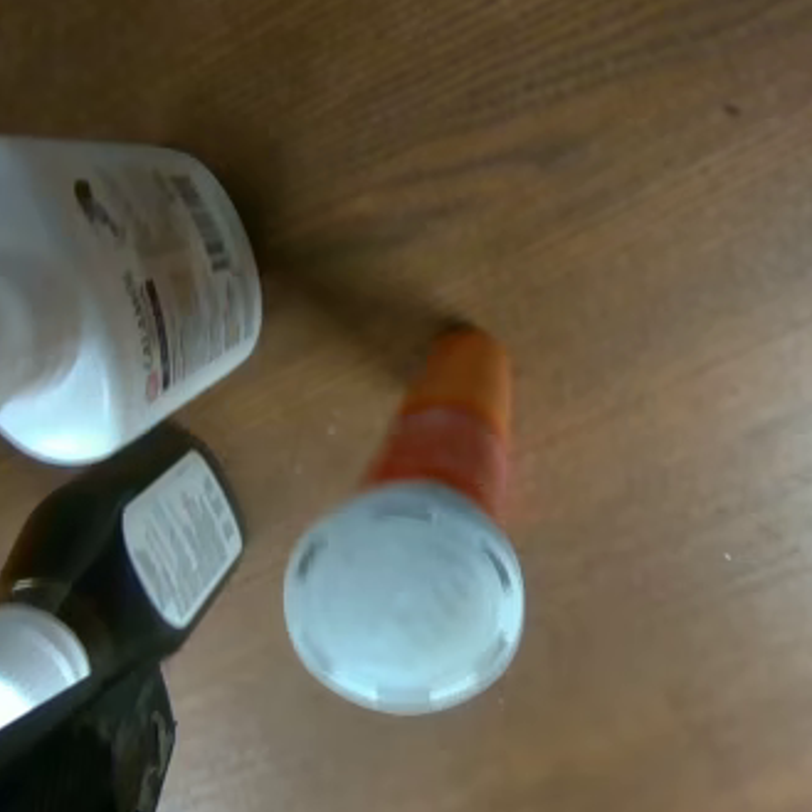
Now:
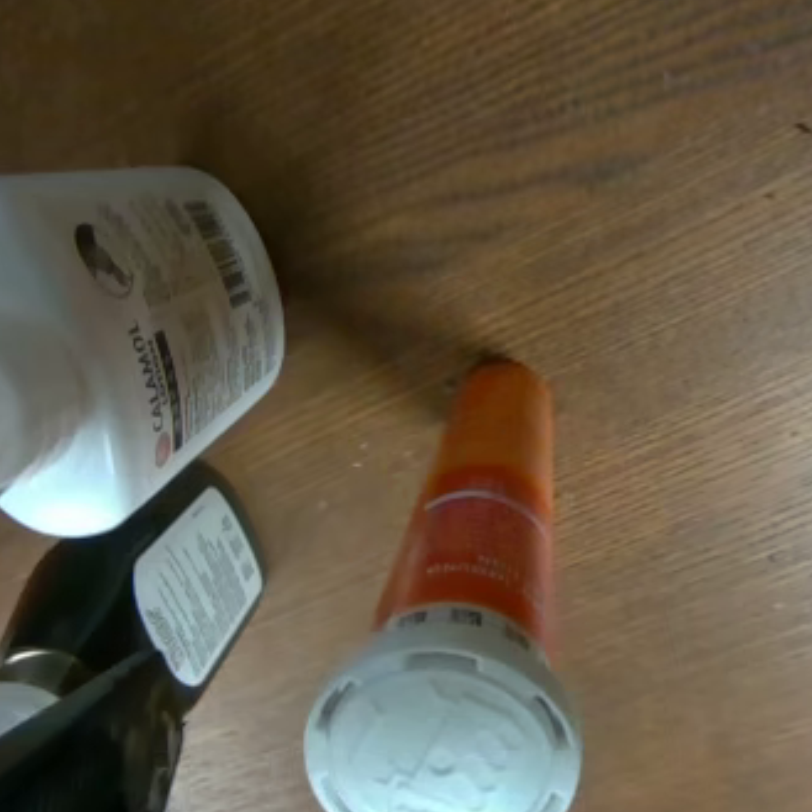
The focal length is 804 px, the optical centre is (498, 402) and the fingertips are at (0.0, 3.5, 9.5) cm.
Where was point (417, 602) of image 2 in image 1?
[381, 480]
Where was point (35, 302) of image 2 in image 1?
[41, 241]
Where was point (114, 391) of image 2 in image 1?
[109, 329]
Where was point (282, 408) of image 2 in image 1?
[259, 377]
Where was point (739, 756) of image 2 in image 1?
[696, 705]
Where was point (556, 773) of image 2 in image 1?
[502, 612]
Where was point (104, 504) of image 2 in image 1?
[99, 432]
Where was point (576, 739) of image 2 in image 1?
[518, 587]
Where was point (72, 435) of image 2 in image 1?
[72, 363]
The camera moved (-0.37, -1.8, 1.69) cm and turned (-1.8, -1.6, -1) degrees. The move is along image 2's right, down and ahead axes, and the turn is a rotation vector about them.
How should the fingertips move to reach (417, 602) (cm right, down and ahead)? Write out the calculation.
Same point in image 1: (381, 480)
Lens distortion: small
Corrected for the turn = (381, 480) rotated by (1.8, 1.6, 1) degrees = (403, 452)
Disparity in y = 452 − 602 = -150 px
Pixels from centre = 452 − 402 = 50 px
Depth = (focal length × move down − pixels from centre × move ahead) / disparity = (804 × (-1.8) − 50 × 1.69) / (-150) = (-1447.2 − 84.5) / (-150) = -1531.7 / (-150) = 10.2 cm
Right of the camera = (x − centre x) × depth / focal length = (417 − 498) × 10.2 / 804 = -1.0 cm
Down from the camera = (y − centre y) × depth / focal length = (602 − 402) × 10.2 / 804 = 2.5 cm
Offset = (right, down, depth) − fingertips = (-1.0, 2.5, 10.2) − (0.0, 3.5, 9.5) = (-1.0, -1.0, 0.7) cm
Would the fingertips close on that exact spot? maybe
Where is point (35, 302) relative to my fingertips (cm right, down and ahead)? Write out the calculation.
Same point in image 1: (41, 241)
Lens distortion: small
Corrected for the turn = (41, 241) rotated by (1.8, 1.6, 1) degrees = (70, 210)
Disparity in y = 210 − 302 = -92 px
Pixels from centre = 210 − 402 = -192 px
Depth = (focal length × move down − pixels from centre × move ahead) / disparity = (804 × (-1.8) − (-192) × 1.69) / (-92) = (-1447.2 − (-324.48)) / (-92) = -1122.72 / (-92) = 12.2 cm
Right of the camera = (x − centre x) × depth / focal length = (35 − 498) × 12.2 / 804 = -7.0 cm
Down from the camera = (y − centre y) × depth / focal length = (302 − 402) × 12.2 / 804 = -1.5 cm
Offset = (right, down, depth) − fingertips = (-7.0, -1.5, 12.2) − (0.0, 3.5, 9.5) = (-7.0, -5.0, 2.7) cm
Would the fingertips close on that exact spot? no
